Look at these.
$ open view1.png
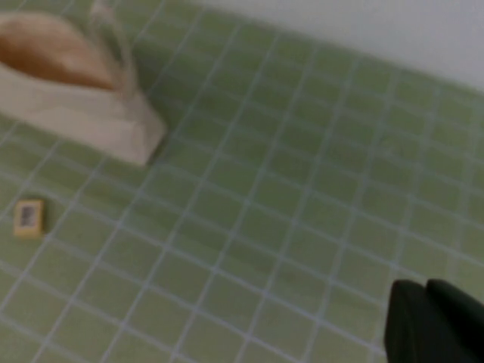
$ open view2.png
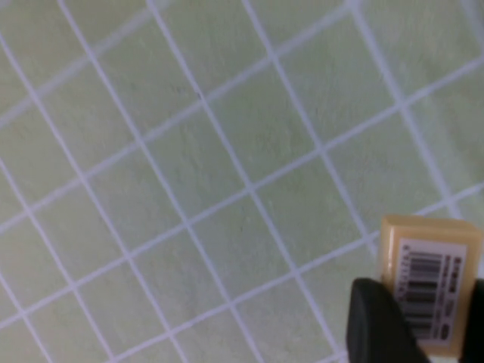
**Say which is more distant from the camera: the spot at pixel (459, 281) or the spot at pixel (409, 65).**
It would be the spot at pixel (409, 65).

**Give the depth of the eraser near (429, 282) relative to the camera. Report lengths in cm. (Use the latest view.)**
Its depth is about 10.6 cm.

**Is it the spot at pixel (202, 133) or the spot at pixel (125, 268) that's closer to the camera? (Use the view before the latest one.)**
The nearer one is the spot at pixel (125, 268).

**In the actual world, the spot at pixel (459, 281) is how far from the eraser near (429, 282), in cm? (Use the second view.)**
Roughly 0.7 cm.

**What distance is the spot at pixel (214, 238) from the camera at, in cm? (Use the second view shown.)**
It's roughly 24.1 cm from the lens.

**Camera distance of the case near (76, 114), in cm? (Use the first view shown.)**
I'd say 41.6 cm.

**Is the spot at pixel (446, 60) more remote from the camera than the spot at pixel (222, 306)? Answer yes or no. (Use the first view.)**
Yes.

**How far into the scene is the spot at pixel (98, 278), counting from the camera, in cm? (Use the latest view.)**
Close to 25.6 cm.

